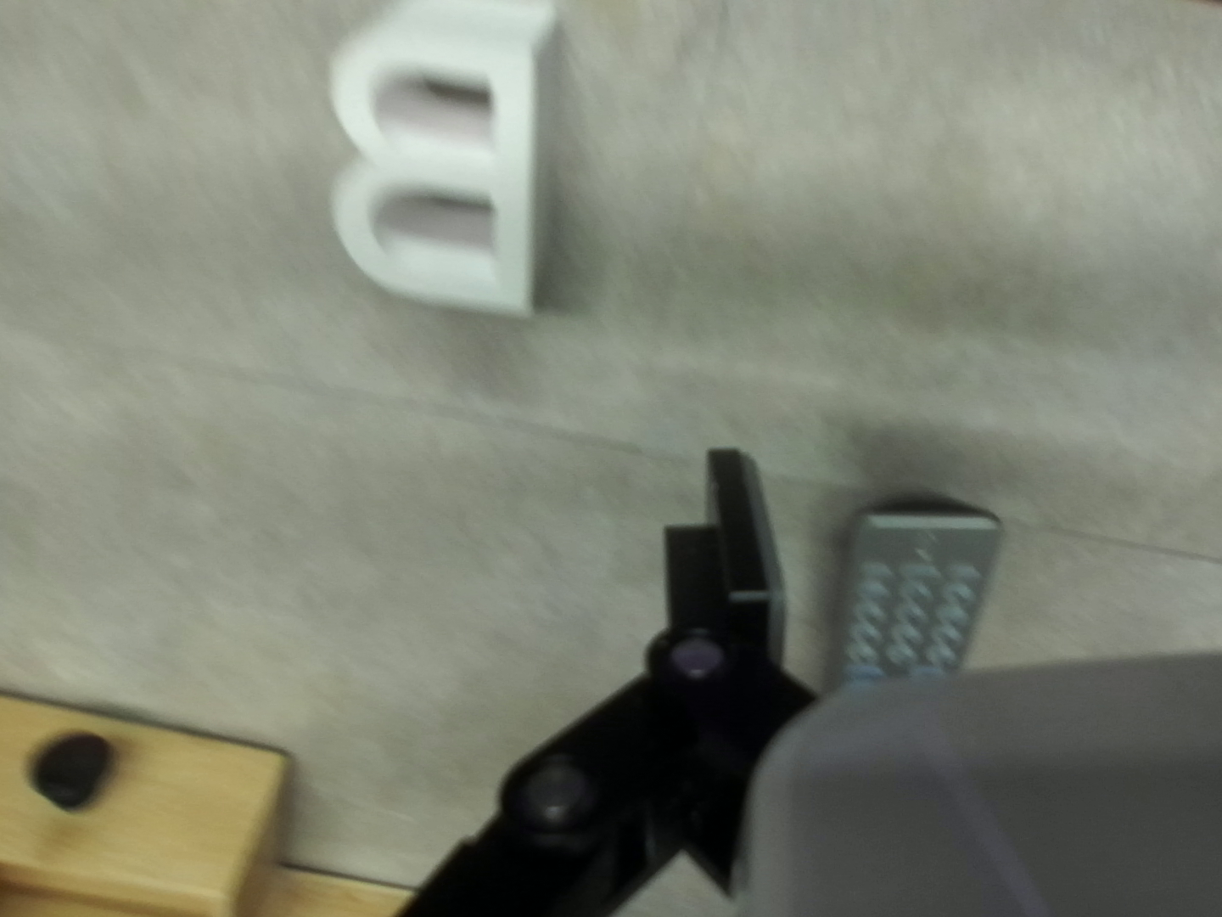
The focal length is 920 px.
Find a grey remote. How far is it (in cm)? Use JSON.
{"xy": [924, 546], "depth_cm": 30.6}
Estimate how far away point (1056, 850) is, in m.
0.067
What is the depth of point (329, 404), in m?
0.315
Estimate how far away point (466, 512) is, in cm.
34.5
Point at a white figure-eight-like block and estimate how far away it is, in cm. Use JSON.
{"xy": [438, 75], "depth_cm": 20.9}
